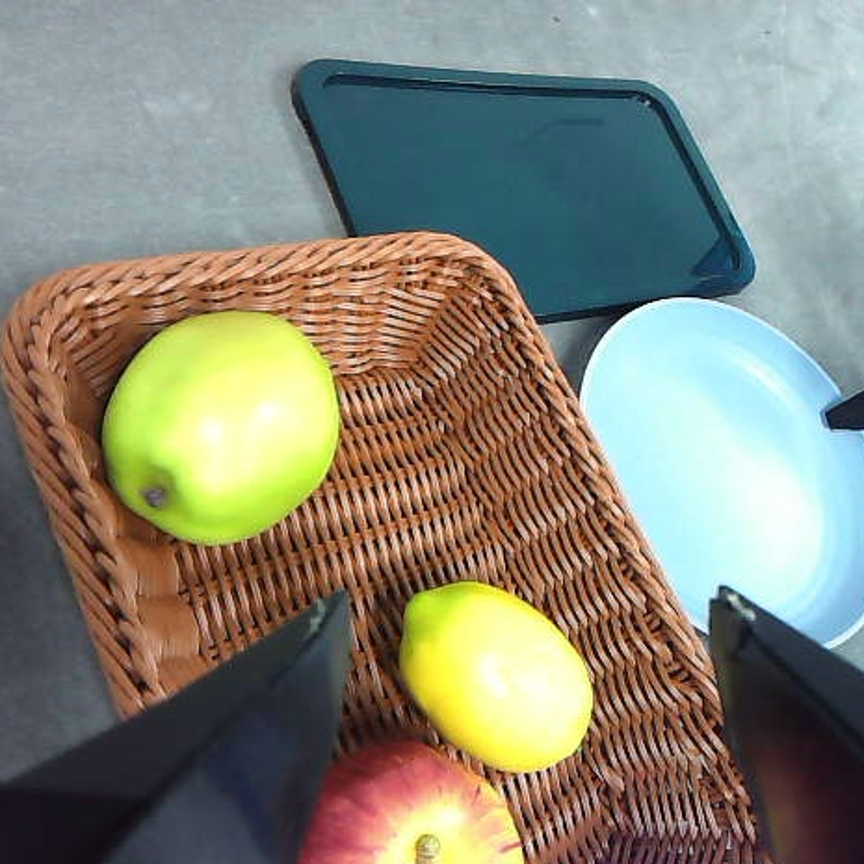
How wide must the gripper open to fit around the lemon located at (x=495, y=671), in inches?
About 2.1 inches
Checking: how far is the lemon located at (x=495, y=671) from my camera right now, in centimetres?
About 28.5 centimetres
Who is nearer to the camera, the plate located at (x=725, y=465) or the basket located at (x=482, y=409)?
The basket
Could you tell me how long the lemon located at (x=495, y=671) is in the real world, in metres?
About 0.078 metres
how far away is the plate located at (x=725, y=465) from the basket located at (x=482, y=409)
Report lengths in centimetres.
About 16.7 centimetres
